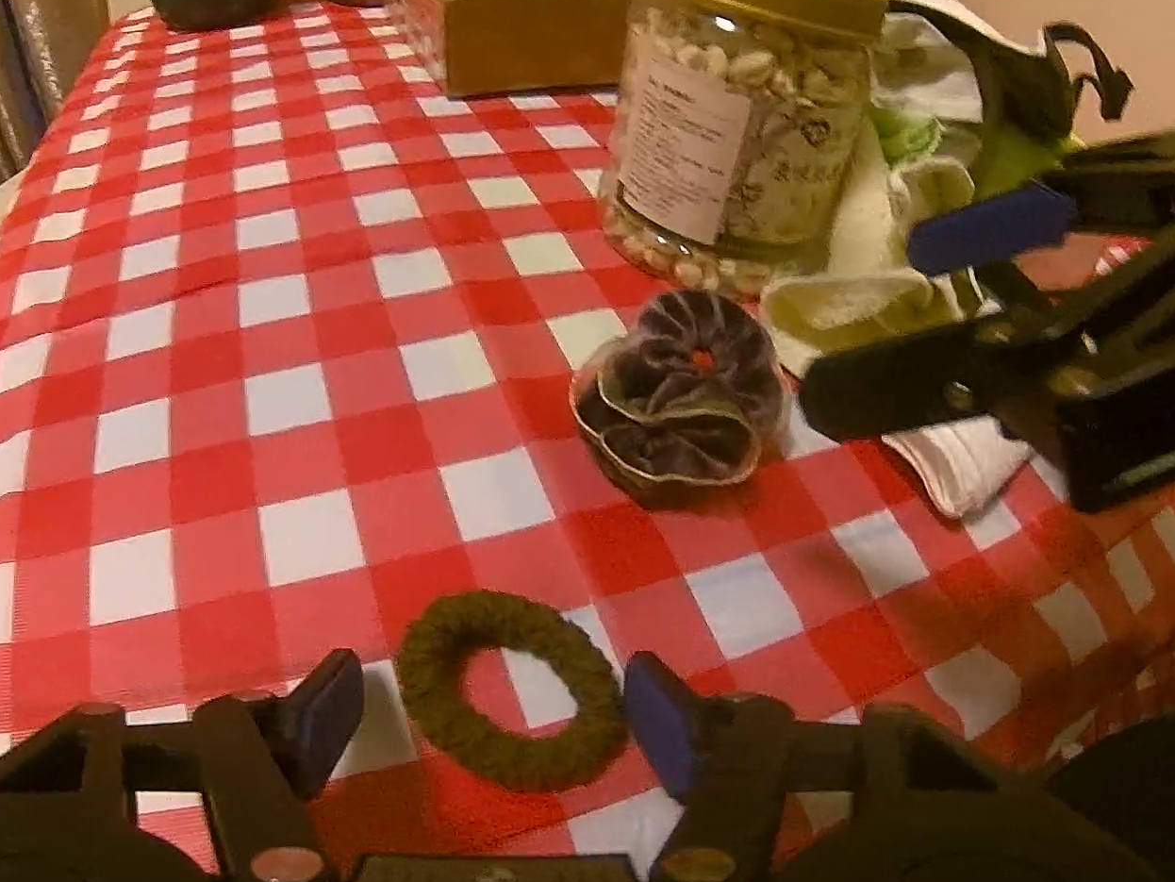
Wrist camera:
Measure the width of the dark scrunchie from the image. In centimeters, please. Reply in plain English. The estimated width of the dark scrunchie is 5.7cm.
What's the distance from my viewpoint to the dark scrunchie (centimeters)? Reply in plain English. The camera depth at the dark scrunchie is 16.7cm.
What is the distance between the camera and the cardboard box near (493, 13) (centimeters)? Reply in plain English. From the viewpoint of this photo, the cardboard box near (493, 13) is 32.3cm away.
